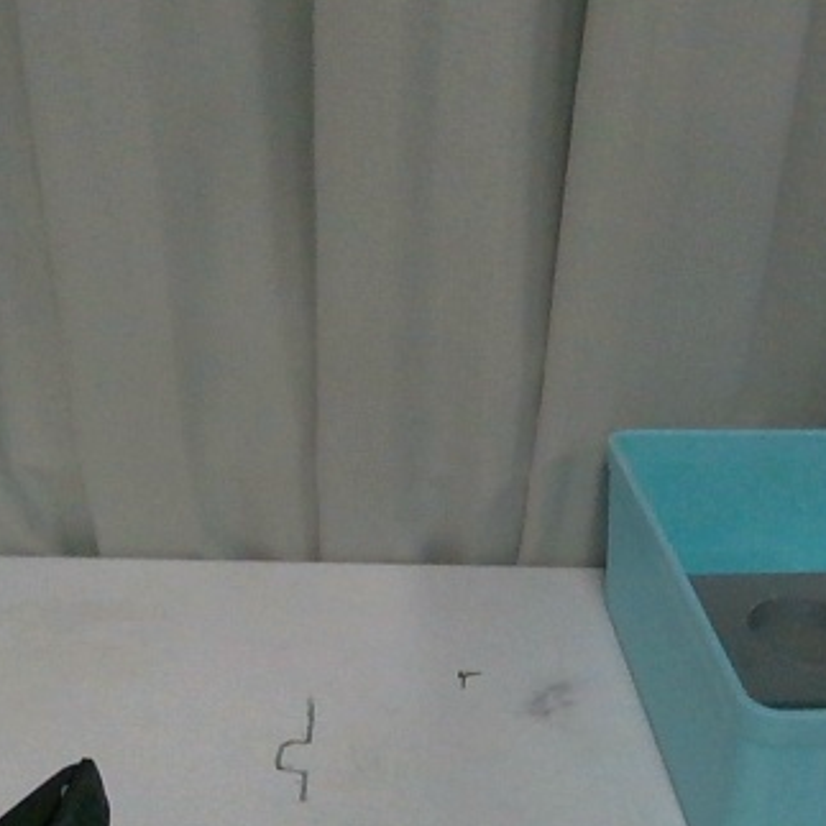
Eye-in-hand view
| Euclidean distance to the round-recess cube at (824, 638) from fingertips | 37.4 cm. |
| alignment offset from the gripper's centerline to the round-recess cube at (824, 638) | Right 16.9 cm / down 17.7 cm. |
